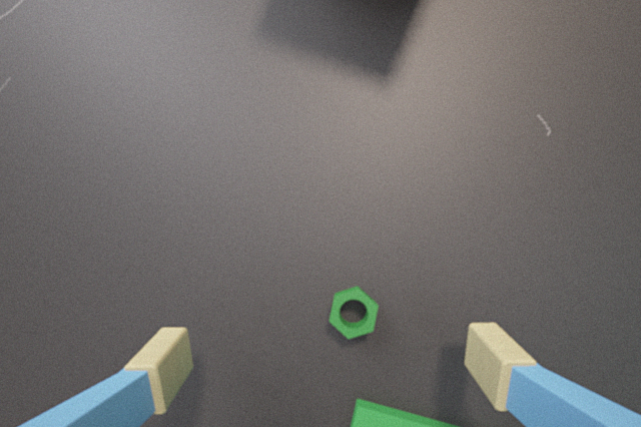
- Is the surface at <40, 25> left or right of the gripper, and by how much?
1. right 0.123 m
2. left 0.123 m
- 2.
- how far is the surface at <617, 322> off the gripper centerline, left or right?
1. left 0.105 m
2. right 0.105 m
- 2.
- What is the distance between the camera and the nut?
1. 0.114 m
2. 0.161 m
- 1.
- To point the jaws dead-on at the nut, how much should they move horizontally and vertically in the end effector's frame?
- Right 0.012 m and up 0.001 m.
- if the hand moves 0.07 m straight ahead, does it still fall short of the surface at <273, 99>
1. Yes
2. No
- 2.
